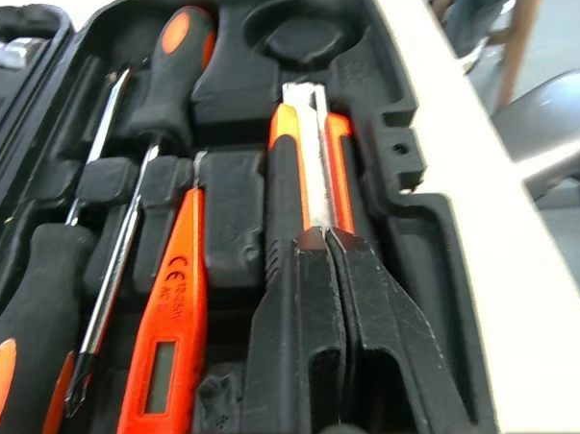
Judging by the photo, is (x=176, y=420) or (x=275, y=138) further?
(x=275, y=138)

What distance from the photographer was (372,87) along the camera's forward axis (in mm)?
144

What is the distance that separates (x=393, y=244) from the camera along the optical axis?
109 mm

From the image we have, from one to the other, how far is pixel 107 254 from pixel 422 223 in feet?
0.32

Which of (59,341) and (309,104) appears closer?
(59,341)

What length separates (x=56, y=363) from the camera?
102 mm

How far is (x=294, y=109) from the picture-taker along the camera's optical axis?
14.0cm

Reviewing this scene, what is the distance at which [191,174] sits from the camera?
13.4cm

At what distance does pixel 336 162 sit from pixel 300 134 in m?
0.02

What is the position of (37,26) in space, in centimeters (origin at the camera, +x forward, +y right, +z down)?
(19.1, -12.8, -9.7)

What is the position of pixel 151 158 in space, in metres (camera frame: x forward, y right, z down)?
(0.142, -0.052, -0.022)

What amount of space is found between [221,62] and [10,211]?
0.326 ft

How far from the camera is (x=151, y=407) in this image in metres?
0.09

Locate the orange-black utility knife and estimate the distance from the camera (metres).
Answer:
(308,157), 0.126 metres

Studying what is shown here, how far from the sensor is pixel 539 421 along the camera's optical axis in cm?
10.1

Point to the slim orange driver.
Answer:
[169, 325]

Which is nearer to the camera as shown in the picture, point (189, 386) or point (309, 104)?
point (189, 386)

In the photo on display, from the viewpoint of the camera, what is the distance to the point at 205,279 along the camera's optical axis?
0.11 metres

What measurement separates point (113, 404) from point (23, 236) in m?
0.07
